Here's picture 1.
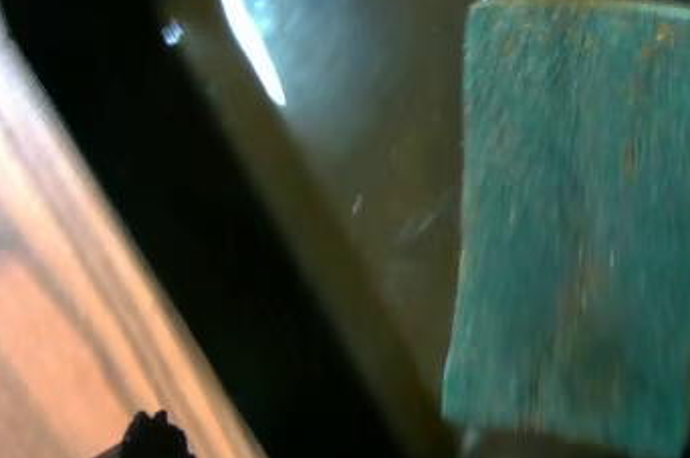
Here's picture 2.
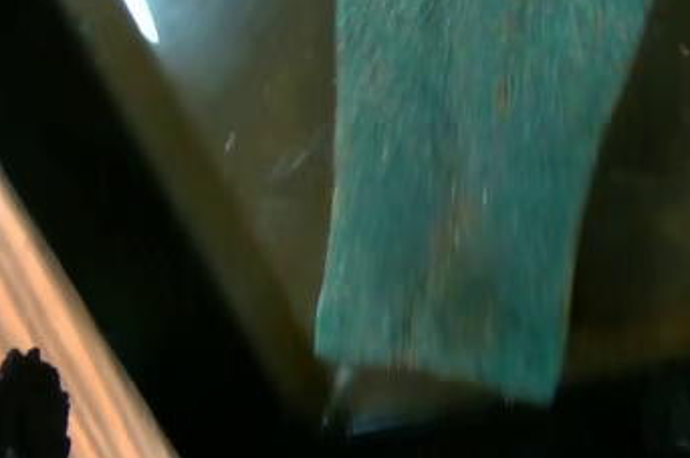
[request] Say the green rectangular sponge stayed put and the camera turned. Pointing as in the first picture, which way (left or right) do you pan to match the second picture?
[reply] Right
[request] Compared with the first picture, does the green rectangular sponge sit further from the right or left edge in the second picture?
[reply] Right
